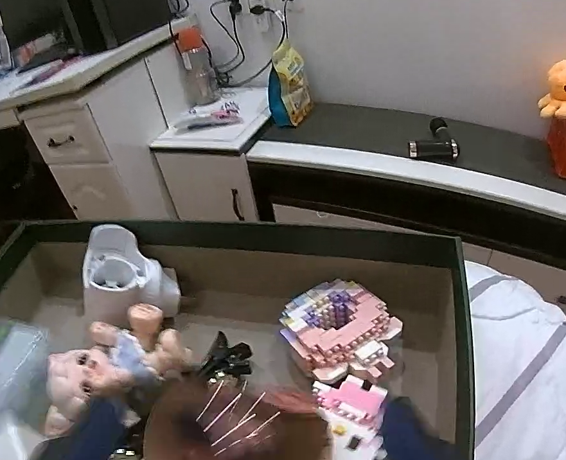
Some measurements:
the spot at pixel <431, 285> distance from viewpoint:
0.187 m
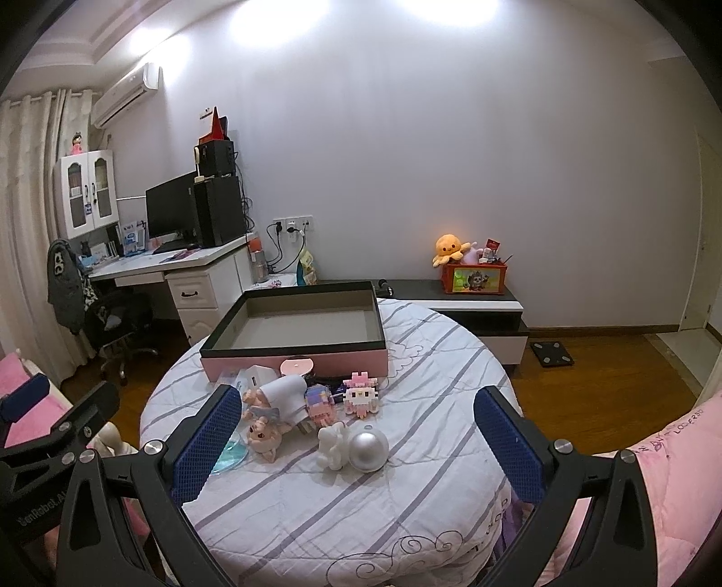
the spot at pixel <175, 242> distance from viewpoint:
1.576 m
